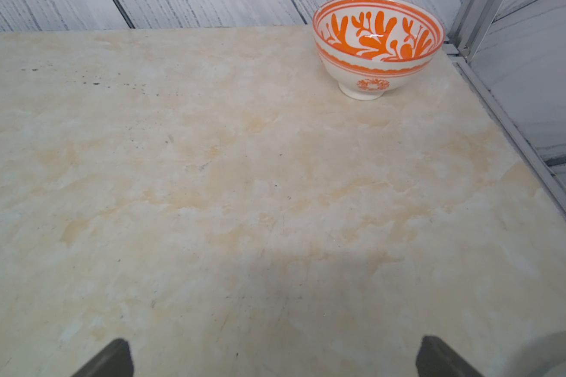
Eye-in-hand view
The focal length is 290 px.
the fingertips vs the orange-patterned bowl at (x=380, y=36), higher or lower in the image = lower
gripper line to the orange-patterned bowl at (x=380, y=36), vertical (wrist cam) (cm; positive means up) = 7.1
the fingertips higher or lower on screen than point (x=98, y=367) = higher
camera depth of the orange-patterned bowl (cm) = 30.1
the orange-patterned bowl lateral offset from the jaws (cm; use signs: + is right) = 10.6
